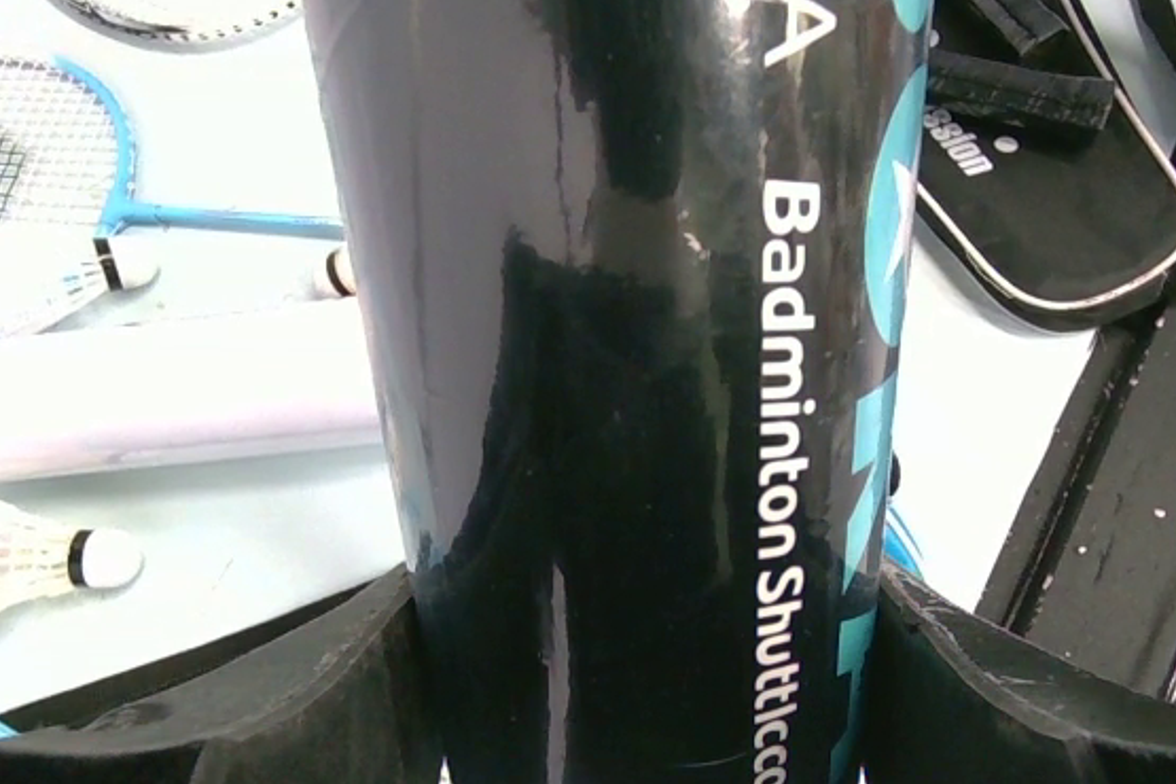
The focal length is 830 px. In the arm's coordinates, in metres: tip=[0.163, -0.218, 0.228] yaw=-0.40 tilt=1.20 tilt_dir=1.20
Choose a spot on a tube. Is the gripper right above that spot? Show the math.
Tube: at (630, 200)
Where the gripper would land: (658, 558)
Error right in the image ≈ 0.007 m (measured in the arm's xy plane; from this camera angle, the point appears left of the landing spot)
Error up in the image ≈ 0.015 m
Image right, in the arm's axes = (cos(yaw), sin(yaw)) = (cos(-0.40), sin(-0.40)) = (0.921, -0.389)
Image up, in the arm's axes = (-sin(yaw), cos(yaw)) = (0.389, 0.921)
Move = error right × image right + error up × image up = 0.007 × (0.921, -0.389) + 0.015 × (0.389, 0.921) = (0.012, 0.011) m
Target = tip + move = (0.163, -0.218) + (0.012, 0.011) = (0.175, -0.207) m
Length of the move = √(0.012² + 0.011²) = 0.016 m
Lined up (within 0.02 m)? 0.016 < 0.02, so yes
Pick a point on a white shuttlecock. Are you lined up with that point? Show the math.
White shuttlecock: at (37, 558)
Where the gripper would land: (658, 558)
Error right in the image ≈ -0.295 m
Error up in the image ≈ 0.045 m
Image right, in the arm's axes = (cos(yaw), sin(yaw)) = (cos(-0.40), sin(-0.40)) = (0.921, -0.389)
Image up, in the arm's axes = (-sin(yaw), cos(yaw)) = (0.389, 0.921)
Move = error right × image right + error up × image up = -0.295 × (0.921, -0.389) + 0.045 × (0.389, 0.921) = (-0.254, 0.156) m
Target = tip + move = (0.163, -0.218) + (-0.254, 0.156) = (-0.091, -0.062) m
Length of the move = √((-0.254)² + 0.156²) = 0.298 m
Lined up (within 0.02 m)? 0.298 ≥ 0.02, so no
